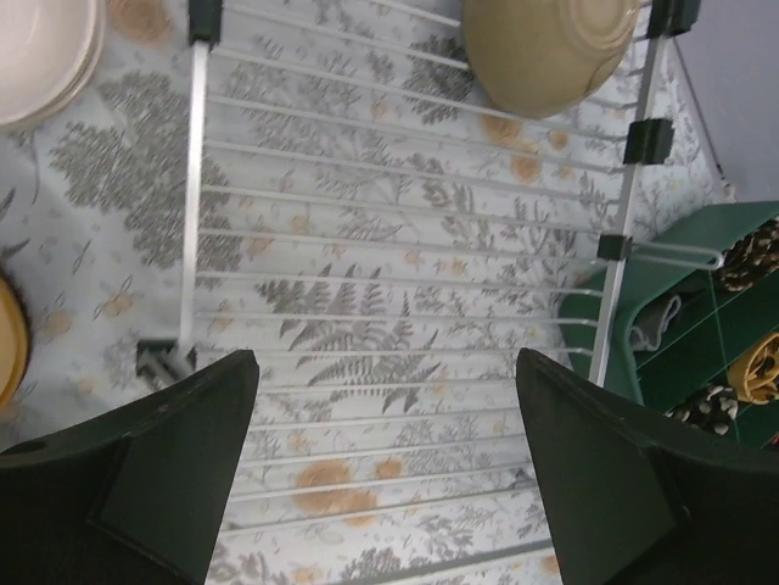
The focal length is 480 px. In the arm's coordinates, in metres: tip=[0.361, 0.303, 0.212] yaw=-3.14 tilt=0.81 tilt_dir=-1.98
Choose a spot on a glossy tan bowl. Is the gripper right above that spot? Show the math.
Glossy tan bowl: pixel (539, 54)
Going straight down, the gripper lands at: (278, 286)
Error right in the image: about 0.137 m
Error up in the image: about 0.141 m
Image right, in the arm's axes = (cos(yaw), sin(yaw)) = (cos(-3.14), sin(-3.14)) = (-1.000, -0.002)
Image up, in the arm's axes = (-sin(yaw), cos(yaw)) = (0.002, -1.000)
Move = error right * image right + error up * image up = 0.137 * (-1.000, -0.002) + 0.141 * (0.002, -1.000) = (-0.137, -0.141) m
Target = tip + move = (0.361, 0.303) + (-0.137, -0.141) = (0.224, 0.162) m
Length of the move = sqrt((-0.137)^2 + (-0.141)^2) = 0.197 m
Lined up (within 0.02 m)? 0.197 >= 0.02, so no
